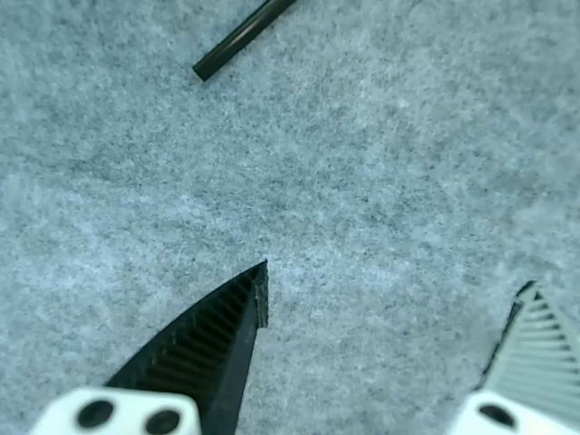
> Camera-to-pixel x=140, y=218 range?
About 12.5 cm.
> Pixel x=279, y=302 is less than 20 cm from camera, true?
Yes.
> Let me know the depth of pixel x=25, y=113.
About 11.8 cm.
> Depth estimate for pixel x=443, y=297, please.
About 13.0 cm.
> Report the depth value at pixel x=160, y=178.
About 12.2 cm.
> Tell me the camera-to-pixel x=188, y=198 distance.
About 12.3 cm.
